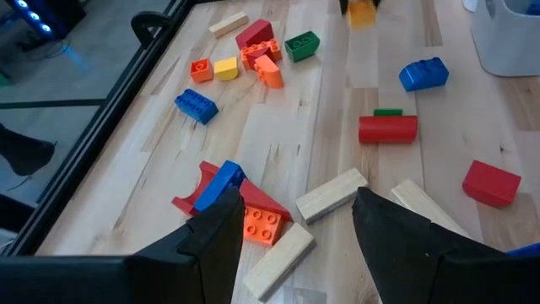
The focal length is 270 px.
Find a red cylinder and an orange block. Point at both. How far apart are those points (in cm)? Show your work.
Red cylinder: pixel (387, 127), depth ~ 30.1 cm
Orange block: pixel (263, 224), depth ~ 27.6 cm
Offset across the image ~ 16.9 cm
Depth offset = 30.1 - 27.6 = 2.5 cm
Straight-line distance = sqrt(offset across the image**2 + depth offset**2) = sqrt(16.9**2 + 2.5**2) = 17.1 cm
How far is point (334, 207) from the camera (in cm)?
28.1
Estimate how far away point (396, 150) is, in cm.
30.9
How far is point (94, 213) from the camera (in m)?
0.357
